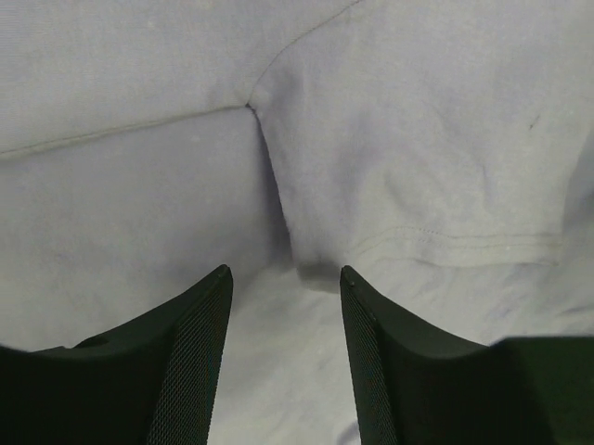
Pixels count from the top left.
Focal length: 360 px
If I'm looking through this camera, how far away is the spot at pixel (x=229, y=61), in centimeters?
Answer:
Its depth is about 13.7 centimeters.
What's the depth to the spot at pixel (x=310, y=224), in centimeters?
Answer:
16.2 centimeters from the camera.
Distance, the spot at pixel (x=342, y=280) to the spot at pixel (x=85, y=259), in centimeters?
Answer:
My estimate is 10.2 centimeters.
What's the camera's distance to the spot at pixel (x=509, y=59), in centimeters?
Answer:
That's 17.6 centimeters.
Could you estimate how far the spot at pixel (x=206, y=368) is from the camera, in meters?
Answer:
Close to 0.106 meters.
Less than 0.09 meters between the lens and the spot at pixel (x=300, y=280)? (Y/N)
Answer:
N.
